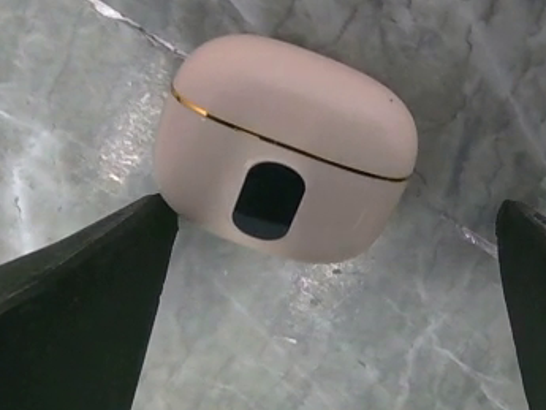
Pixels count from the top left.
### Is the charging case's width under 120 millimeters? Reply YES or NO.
YES

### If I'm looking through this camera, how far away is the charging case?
121 millimeters, roughly.

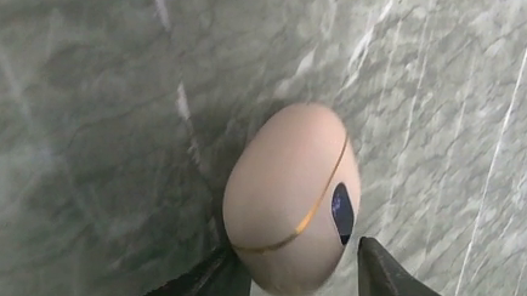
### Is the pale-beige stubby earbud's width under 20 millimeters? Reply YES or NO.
NO

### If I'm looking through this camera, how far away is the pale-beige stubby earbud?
117 millimeters, roughly.

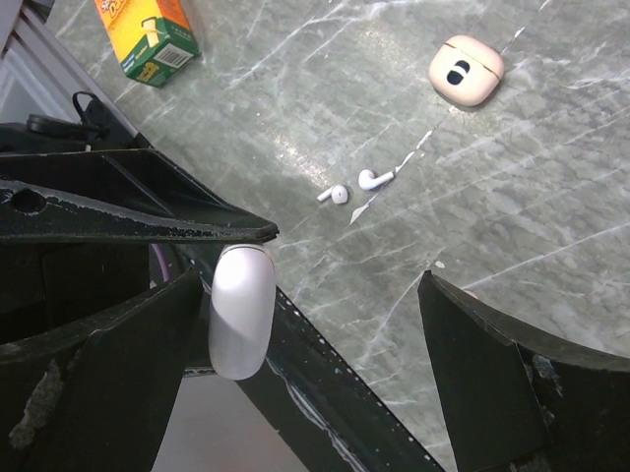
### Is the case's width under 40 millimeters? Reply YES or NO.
YES

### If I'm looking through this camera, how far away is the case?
137 millimeters, roughly.

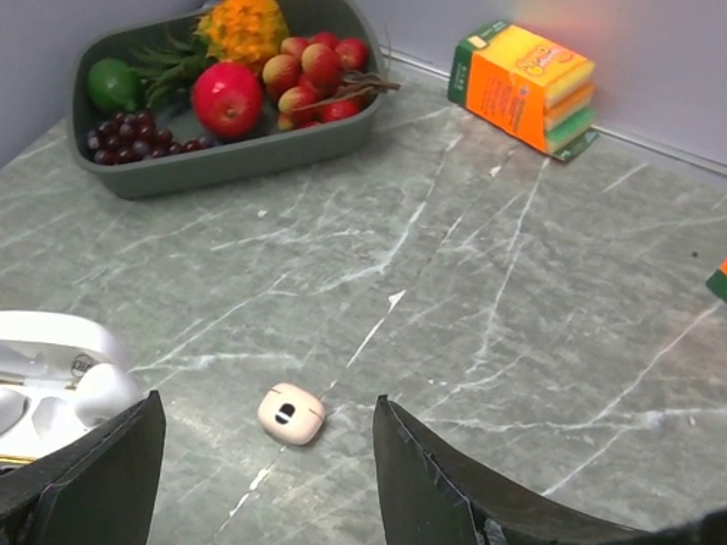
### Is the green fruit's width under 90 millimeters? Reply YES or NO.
YES

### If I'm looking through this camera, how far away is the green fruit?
661 millimeters, roughly.

